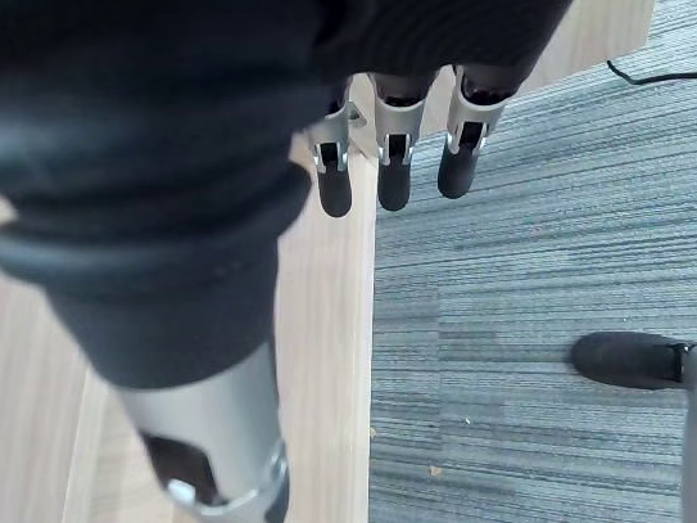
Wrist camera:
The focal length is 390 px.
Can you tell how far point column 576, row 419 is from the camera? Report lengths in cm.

50.0

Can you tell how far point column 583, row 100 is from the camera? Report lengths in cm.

60.8

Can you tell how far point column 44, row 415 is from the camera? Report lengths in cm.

26.0

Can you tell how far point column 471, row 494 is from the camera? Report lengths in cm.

53.0

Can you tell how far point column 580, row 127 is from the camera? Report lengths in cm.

59.8

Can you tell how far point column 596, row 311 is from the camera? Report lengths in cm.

52.3

